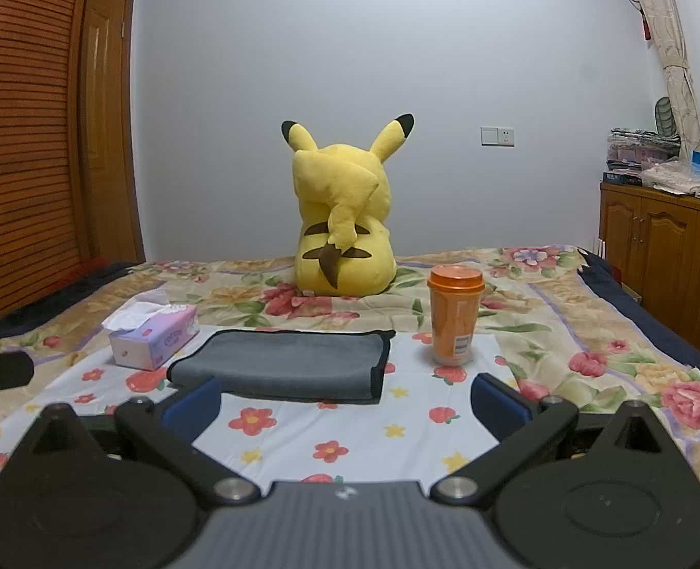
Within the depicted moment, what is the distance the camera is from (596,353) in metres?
0.541

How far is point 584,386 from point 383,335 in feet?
1.054

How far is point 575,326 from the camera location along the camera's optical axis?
644mm

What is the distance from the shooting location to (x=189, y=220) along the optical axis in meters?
1.944

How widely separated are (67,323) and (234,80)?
1519mm

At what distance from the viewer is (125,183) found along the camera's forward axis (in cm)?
179.8

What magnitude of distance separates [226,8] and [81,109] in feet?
3.871

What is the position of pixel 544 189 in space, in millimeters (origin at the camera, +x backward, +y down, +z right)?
(-1682, -475, 973)

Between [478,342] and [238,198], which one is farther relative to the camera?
[238,198]

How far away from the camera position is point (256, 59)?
1639mm

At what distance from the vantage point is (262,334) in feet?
2.062

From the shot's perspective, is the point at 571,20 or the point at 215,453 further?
the point at 571,20

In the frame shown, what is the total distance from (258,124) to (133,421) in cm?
191.7

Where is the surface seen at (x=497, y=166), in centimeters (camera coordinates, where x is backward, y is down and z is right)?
(-168.4, -57.5, 71.8)

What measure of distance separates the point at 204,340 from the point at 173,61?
1.831 m

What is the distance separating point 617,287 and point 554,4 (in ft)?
5.263

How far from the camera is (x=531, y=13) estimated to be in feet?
4.583

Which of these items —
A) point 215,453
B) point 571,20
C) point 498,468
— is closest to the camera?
point 498,468

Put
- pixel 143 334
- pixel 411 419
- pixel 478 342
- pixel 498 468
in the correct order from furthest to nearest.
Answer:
pixel 478 342
pixel 143 334
pixel 411 419
pixel 498 468

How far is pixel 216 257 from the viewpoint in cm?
199.5

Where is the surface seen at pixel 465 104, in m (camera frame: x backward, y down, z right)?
(-1.616, -0.862, 0.554)

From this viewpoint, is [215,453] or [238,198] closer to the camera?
[215,453]

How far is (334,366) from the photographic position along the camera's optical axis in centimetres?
51.4
